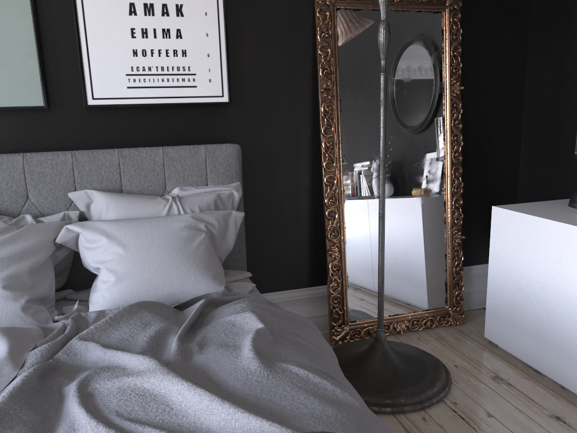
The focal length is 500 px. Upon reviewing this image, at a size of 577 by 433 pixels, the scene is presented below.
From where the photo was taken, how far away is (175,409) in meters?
1.35

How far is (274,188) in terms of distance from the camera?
10.2ft

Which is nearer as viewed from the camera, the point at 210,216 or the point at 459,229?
the point at 210,216

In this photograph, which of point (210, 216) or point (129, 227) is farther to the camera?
point (210, 216)

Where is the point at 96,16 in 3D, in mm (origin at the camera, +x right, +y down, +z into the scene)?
(-994, -1090, 2588)

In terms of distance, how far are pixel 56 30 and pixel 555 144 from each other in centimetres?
308

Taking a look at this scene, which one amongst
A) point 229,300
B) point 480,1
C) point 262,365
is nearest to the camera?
point 262,365

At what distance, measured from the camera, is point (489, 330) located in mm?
3099

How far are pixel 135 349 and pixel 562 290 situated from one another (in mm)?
2077

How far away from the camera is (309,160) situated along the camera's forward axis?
3140 mm

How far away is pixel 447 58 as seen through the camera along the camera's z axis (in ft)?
10.5

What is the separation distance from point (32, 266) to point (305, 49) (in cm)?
192

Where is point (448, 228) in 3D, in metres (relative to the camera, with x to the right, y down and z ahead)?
(1.07, 0.01, 3.34)

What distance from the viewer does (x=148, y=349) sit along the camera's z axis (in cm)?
172

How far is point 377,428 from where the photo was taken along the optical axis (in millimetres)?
1373

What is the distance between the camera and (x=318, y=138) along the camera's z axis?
3128mm

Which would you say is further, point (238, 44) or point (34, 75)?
point (238, 44)

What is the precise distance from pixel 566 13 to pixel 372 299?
7.10 ft

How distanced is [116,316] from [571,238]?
6.96 ft

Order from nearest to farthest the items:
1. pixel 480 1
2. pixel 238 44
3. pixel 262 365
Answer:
pixel 262 365 < pixel 238 44 < pixel 480 1

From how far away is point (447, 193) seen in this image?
3307 millimetres

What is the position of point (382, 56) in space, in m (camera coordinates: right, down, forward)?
(0.46, -0.83, 2.44)

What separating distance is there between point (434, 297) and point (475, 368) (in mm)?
628
